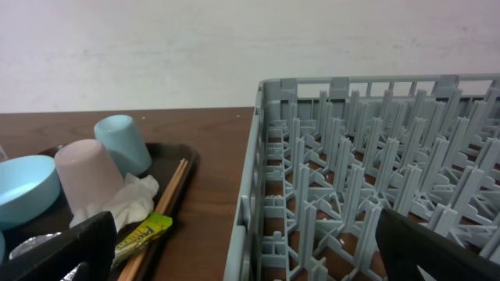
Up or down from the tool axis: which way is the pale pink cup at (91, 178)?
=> down
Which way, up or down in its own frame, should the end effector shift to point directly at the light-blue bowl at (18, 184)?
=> down
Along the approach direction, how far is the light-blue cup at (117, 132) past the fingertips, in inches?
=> 10.4
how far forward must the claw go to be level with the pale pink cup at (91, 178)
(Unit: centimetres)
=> 19.1
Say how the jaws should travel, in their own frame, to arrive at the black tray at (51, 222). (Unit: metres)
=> left by 0.256 / down by 0.163 / forward by 0.178
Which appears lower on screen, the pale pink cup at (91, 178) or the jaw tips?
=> the jaw tips
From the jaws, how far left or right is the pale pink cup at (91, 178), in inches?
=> left by 7.7
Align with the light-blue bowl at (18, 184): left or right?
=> left
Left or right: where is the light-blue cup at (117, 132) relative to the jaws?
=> left
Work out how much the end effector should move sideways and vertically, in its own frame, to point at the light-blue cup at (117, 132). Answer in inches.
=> left by 7.5 / down by 2.8
